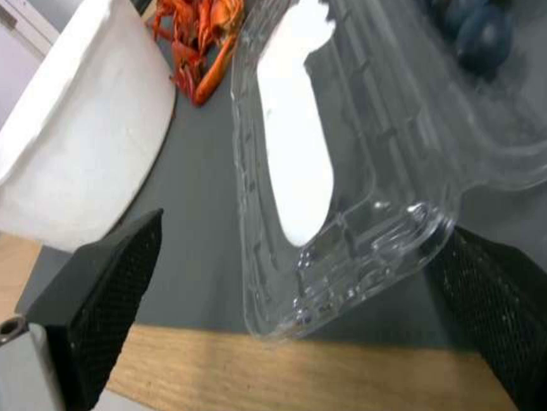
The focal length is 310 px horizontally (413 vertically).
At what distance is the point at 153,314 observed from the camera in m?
0.205

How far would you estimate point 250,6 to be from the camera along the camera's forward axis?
28.0 cm

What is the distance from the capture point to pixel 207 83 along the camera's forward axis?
26.6cm

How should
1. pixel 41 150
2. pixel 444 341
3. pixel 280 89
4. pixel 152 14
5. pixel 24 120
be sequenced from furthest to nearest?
pixel 152 14 > pixel 24 120 > pixel 41 150 > pixel 280 89 > pixel 444 341

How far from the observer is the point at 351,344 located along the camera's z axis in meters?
0.124

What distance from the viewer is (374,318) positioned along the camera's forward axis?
0.403 ft

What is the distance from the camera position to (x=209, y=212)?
0.211 metres

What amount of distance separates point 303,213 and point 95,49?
198mm

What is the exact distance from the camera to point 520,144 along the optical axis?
116mm

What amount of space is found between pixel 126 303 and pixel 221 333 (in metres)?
0.083

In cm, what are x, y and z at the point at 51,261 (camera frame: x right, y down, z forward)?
(-27.1, 5.1, 36.2)

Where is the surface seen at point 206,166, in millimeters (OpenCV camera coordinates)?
(-52, -22, 235)

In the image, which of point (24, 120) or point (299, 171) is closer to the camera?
point (299, 171)

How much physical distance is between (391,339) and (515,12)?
0.394 feet

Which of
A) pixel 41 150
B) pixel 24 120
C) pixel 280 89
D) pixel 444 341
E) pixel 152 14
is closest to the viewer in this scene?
pixel 444 341

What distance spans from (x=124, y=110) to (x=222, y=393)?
0.194m

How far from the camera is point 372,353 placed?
0.389 feet

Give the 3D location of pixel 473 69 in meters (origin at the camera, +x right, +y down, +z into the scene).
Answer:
(0.086, -0.044, 0.134)

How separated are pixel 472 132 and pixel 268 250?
0.101m

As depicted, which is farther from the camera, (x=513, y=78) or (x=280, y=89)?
(x=280, y=89)

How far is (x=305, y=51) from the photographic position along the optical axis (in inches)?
6.58

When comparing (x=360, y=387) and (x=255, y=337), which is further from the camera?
(x=255, y=337)

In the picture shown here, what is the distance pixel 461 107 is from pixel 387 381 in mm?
89
